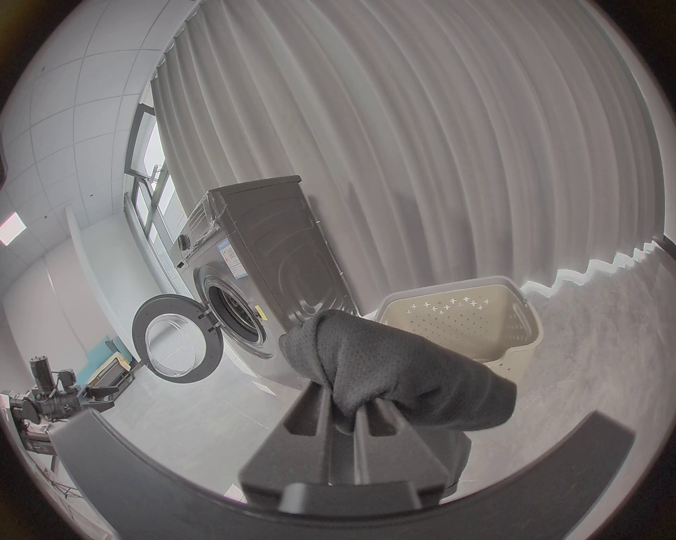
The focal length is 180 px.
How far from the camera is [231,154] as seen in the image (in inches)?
33.82

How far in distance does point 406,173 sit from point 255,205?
0.566m

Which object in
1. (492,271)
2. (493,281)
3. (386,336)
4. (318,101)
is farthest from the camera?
(492,271)

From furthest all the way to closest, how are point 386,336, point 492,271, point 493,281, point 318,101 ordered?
point 492,271
point 318,101
point 493,281
point 386,336

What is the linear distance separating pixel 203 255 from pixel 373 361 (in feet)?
2.045

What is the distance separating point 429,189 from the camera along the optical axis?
66.2cm

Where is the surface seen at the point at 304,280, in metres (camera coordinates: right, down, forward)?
(-0.118, 0.036, 0.608)

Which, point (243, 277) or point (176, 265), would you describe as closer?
point (243, 277)

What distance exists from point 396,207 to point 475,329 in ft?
1.945

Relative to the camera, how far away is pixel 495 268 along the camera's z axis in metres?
0.669

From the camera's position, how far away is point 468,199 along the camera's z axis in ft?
1.919

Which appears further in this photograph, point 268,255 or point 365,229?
point 365,229

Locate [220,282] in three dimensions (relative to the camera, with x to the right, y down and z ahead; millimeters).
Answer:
(-406, 43, 557)

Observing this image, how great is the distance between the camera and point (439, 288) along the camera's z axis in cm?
49.0

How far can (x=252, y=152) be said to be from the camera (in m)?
0.838

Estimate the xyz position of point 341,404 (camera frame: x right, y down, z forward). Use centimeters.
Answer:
(0.1, 5.9, 6.9)

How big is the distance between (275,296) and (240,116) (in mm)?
982

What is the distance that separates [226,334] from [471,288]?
1.048m

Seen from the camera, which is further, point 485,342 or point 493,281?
point 485,342

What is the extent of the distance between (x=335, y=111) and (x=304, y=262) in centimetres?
65.1

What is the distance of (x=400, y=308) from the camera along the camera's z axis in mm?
552

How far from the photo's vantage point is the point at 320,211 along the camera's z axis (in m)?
0.851

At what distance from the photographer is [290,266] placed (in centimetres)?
56.7
